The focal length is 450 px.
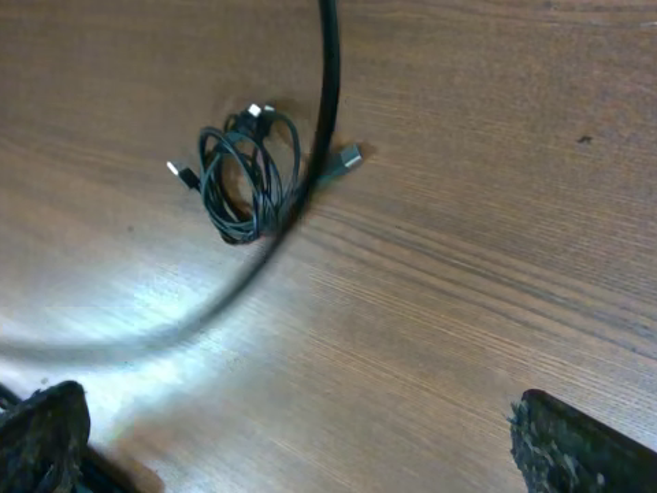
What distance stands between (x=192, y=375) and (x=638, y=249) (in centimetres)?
35.5

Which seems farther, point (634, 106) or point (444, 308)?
point (444, 308)

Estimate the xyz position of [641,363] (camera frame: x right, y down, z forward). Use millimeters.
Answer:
(172, 64, 251)

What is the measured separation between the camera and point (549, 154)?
261 millimetres

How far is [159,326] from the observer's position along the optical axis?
0.419 m

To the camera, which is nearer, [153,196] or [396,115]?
[396,115]

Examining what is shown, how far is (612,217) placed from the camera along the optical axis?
0.251m

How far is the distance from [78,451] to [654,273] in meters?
0.276

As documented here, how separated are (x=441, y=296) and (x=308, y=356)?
0.380 feet

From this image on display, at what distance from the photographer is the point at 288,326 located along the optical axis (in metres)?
0.353

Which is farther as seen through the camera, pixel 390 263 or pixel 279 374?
pixel 279 374

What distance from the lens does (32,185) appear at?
0.491 metres

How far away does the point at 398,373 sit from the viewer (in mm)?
316

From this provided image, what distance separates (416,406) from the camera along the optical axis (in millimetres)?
312

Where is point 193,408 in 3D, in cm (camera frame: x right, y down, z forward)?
(-12.7, 15.2, 41.0)

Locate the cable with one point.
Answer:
[327,112]

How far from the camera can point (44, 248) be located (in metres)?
0.492

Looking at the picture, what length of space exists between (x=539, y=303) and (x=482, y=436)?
0.315 feet
